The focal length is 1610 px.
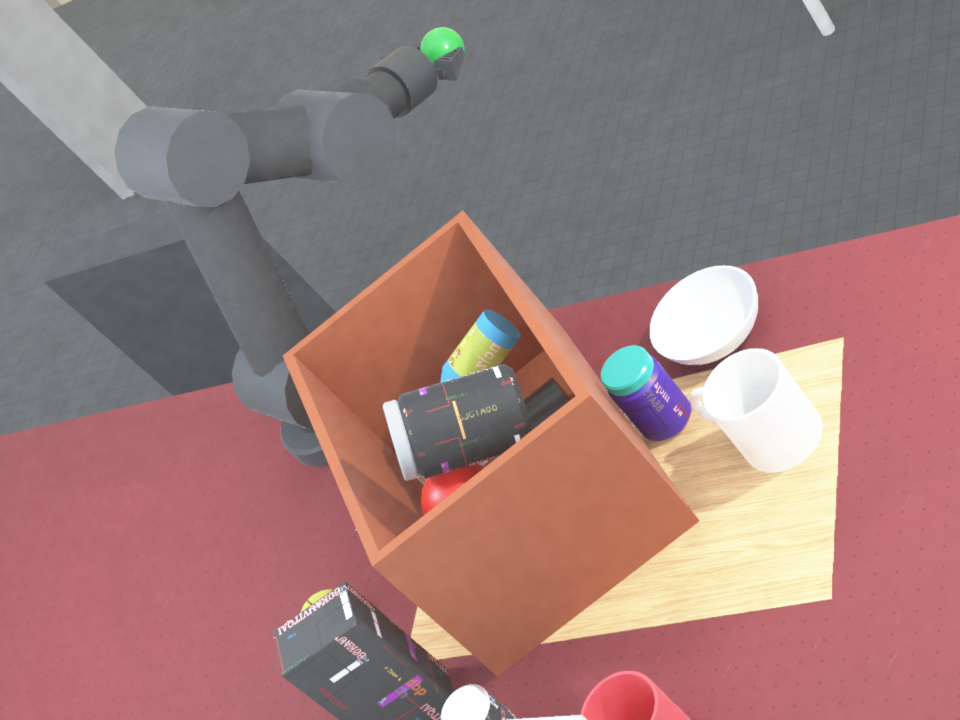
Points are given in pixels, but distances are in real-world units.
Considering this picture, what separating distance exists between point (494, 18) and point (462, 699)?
107.62 inches

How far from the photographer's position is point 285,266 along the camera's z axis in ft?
9.831

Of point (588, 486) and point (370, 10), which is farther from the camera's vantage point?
point (370, 10)

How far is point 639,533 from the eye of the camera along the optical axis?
5.239 feet

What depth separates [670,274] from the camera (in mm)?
2999

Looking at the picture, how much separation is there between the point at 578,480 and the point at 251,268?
54.9cm

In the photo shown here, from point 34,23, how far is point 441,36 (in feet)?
8.374

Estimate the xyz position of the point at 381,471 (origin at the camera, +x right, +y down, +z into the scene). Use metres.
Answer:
(-0.109, 0.123, 1.777)

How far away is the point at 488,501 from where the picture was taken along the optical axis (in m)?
1.511

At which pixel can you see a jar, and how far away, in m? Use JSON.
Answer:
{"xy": [457, 422], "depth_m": 1.545}

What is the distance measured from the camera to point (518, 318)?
187.1 cm

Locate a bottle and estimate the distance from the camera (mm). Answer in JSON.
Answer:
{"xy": [482, 346], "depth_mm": 1704}

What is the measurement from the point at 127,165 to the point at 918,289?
2.902 feet

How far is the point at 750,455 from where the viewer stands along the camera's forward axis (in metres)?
1.589

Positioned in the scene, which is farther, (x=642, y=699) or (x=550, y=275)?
(x=550, y=275)

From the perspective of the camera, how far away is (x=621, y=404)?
1.671 meters

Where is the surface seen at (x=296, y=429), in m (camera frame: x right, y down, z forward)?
(-0.232, 0.088, 2.035)

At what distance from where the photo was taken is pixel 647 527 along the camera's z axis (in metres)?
1.596
